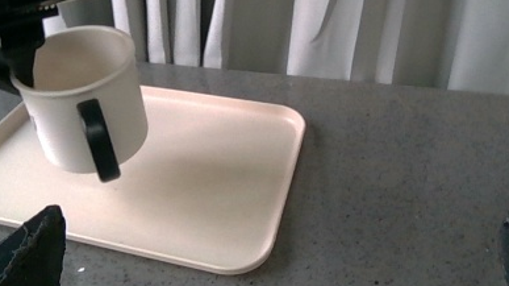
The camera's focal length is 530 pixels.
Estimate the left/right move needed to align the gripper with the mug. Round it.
Left by 0.12 meters.
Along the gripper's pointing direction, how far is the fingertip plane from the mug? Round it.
0.23 meters.
